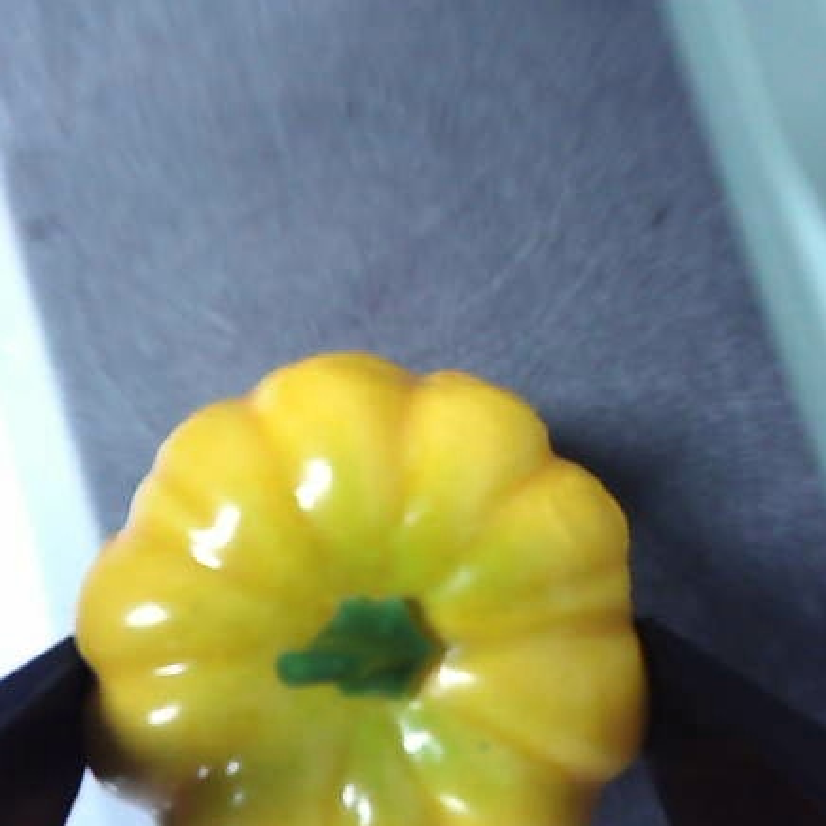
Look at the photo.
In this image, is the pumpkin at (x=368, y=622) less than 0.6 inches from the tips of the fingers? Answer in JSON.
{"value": false}
